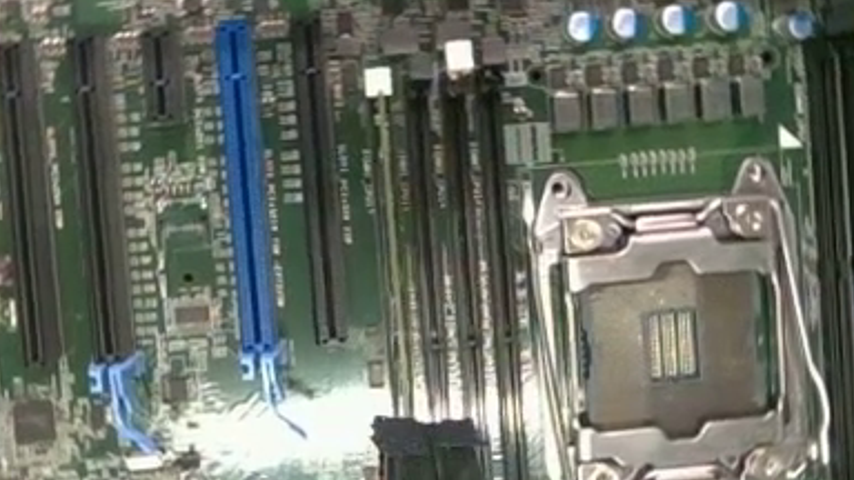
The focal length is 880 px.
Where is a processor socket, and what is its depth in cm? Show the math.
Location: (683, 390)
Opposite edges: (540, 352), (806, 331)
Size in the image = √((806 − 540)² + (352 − 331)²) = 267 px
True size ≈ 7.7 cm
Distance from the camera = focal length × true size ÷ size in the image = 880 × 7.7 ÷ 267 = 25.4 cm
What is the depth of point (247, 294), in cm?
24.0
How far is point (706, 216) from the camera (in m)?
0.246
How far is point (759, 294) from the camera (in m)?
0.248
